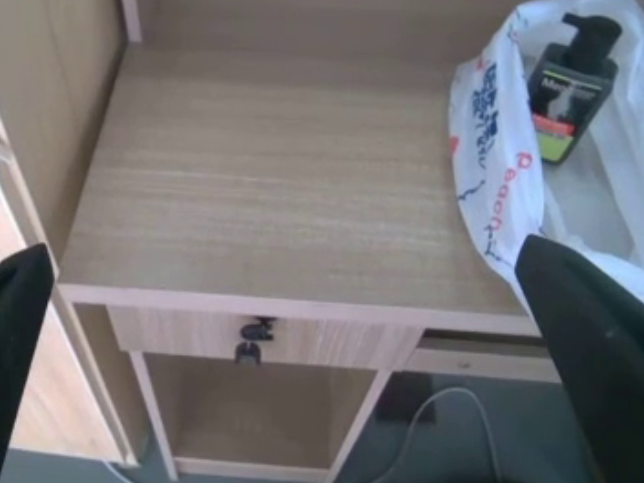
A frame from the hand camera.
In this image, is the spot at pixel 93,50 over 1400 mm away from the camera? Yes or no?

No

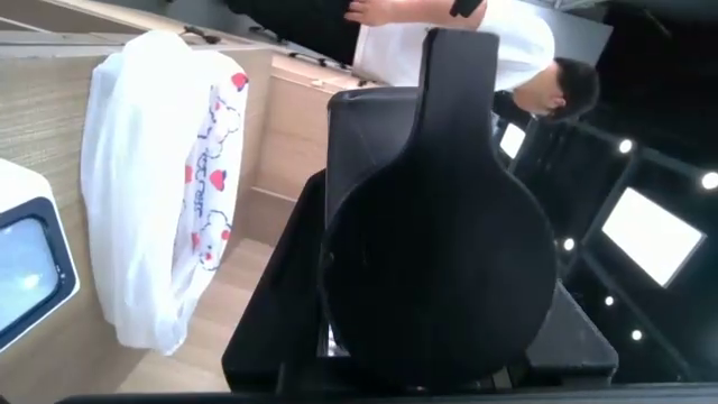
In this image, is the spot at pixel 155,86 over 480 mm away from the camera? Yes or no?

No

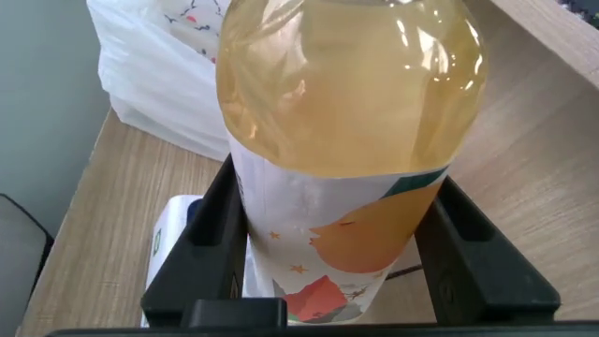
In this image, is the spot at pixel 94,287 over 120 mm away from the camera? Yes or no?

Yes

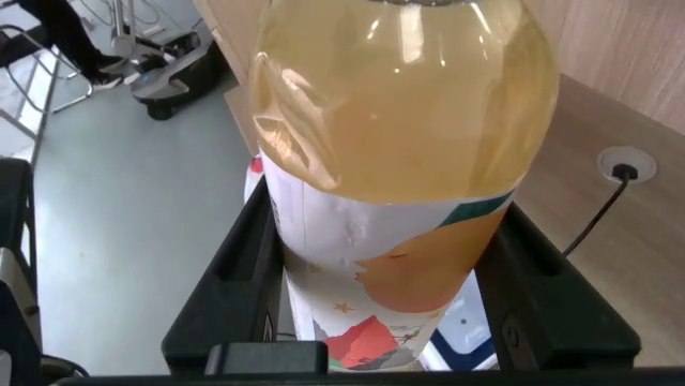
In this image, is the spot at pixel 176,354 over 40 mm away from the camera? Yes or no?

Yes

